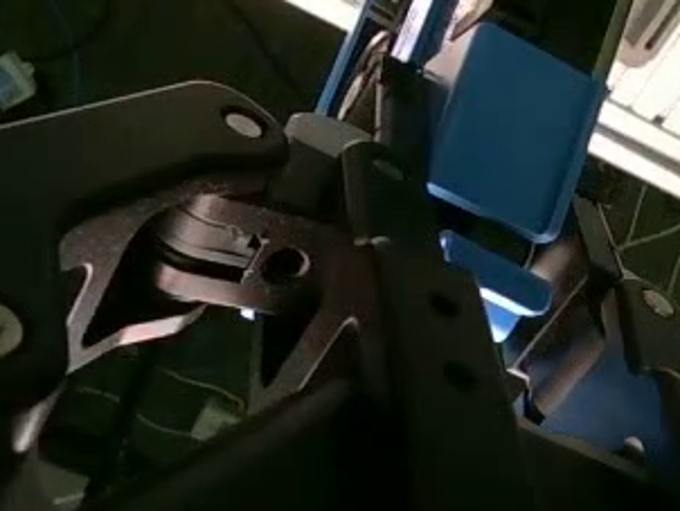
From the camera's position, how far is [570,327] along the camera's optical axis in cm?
12.4

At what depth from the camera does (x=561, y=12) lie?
13.5 centimetres

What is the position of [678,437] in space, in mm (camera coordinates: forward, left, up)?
(92, -36, -19)

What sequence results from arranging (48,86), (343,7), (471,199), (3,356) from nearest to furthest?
(3,356), (471,199), (343,7), (48,86)

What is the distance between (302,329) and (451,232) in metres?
0.027

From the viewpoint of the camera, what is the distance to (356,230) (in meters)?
0.101

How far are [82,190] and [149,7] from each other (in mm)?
1369

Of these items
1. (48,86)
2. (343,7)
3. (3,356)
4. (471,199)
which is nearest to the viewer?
(3,356)

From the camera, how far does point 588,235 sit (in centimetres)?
13.1

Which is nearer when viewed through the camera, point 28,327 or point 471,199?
point 28,327

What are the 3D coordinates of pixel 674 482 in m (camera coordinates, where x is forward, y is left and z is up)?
(0.088, -0.034, -0.023)

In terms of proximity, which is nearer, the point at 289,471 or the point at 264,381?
the point at 289,471

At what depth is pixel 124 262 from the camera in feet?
0.344

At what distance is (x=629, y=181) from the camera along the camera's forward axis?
4.940 ft

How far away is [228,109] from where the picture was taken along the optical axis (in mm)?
112

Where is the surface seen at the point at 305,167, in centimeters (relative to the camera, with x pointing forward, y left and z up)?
(11.6, 0.4, 1.1)

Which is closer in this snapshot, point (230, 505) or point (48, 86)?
point (230, 505)

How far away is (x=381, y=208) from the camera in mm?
106

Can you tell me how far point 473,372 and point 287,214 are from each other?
33 mm

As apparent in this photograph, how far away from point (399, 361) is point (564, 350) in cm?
4.9

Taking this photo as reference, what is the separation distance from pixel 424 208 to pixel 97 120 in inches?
1.57

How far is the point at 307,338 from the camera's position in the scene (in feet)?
0.342

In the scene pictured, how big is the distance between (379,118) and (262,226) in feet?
0.116
